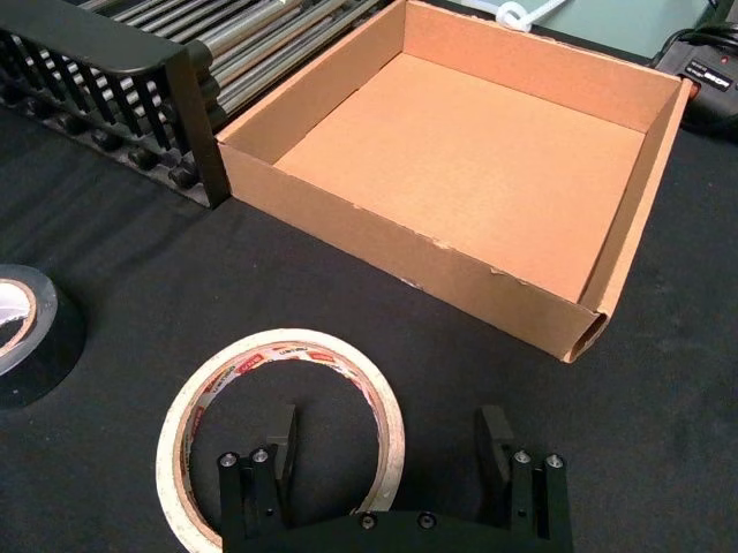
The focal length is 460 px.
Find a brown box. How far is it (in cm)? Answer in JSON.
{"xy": [381, 247], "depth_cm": 21.7}
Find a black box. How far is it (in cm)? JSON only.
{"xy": [117, 47], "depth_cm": 18.6}
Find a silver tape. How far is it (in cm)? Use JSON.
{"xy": [29, 334], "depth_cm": 17.7}
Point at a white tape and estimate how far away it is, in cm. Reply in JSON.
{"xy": [302, 343], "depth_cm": 19.7}
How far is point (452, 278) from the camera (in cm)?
20.3
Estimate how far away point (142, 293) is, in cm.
21.9
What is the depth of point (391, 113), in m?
0.308
